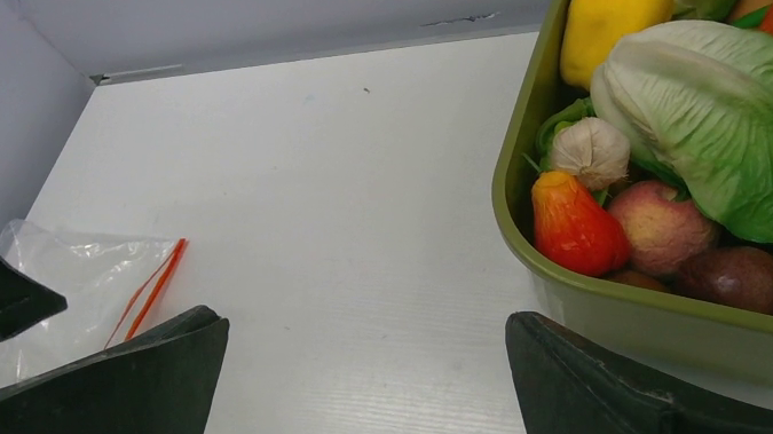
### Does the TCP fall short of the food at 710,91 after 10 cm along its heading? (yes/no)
Yes.

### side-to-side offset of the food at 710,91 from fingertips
Approximately 203 mm to the right.

